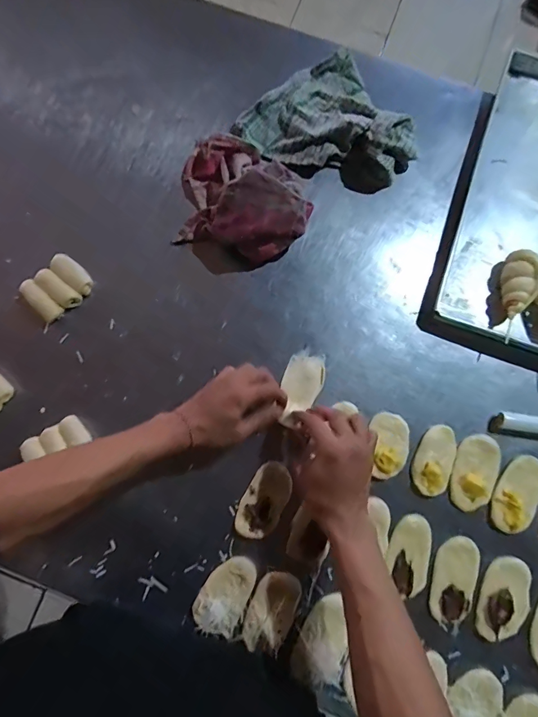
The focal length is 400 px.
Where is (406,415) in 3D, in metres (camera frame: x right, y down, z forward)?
(0.185, 0.076, 0.534)

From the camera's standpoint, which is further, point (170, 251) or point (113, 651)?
point (170, 251)

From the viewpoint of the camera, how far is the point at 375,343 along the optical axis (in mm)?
543

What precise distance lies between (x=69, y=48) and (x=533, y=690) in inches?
43.67

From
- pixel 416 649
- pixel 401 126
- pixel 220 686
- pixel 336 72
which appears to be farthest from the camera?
pixel 336 72

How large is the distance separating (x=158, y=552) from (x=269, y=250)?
0.420m

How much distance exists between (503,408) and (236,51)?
66.6cm

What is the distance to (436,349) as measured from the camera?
1.791ft

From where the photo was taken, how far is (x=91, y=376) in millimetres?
550

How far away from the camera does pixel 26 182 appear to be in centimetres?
60.7

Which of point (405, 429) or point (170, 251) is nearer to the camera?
point (405, 429)

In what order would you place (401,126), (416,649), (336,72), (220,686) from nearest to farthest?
(416,649) < (220,686) < (401,126) < (336,72)

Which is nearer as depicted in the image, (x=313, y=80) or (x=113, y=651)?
(x=113, y=651)

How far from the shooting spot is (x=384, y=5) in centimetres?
164.4

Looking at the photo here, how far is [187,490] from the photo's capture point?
0.521 metres

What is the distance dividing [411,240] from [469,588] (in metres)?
0.464

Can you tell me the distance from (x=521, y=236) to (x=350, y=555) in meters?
0.506

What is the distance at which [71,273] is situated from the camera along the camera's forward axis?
538 mm

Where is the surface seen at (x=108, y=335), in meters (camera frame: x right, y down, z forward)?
(-0.225, -0.032, 0.555)

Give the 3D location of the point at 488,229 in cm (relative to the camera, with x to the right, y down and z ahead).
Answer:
(32.2, -18.8, 58.0)

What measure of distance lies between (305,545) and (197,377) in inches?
10.08

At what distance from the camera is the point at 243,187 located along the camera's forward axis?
50.9 cm

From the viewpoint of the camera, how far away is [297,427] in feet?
1.655
